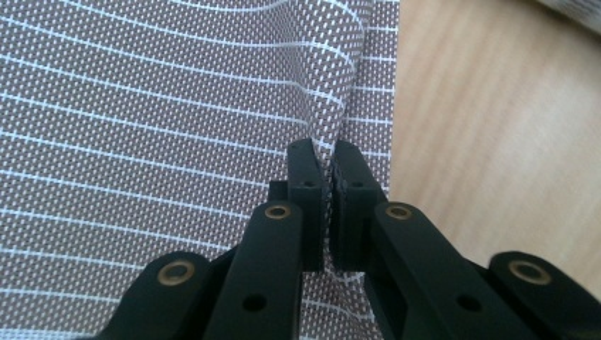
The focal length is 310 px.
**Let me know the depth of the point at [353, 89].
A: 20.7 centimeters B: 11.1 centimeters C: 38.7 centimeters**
B: 11.1 centimeters

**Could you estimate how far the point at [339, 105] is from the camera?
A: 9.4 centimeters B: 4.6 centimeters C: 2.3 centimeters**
A: 9.4 centimeters

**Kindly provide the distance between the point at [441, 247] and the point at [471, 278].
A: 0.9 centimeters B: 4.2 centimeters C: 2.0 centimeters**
A: 0.9 centimeters

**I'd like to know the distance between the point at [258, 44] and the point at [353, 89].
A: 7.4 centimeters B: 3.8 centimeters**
B: 3.8 centimeters

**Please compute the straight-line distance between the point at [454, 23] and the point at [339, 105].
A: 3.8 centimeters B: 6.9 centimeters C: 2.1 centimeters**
B: 6.9 centimeters

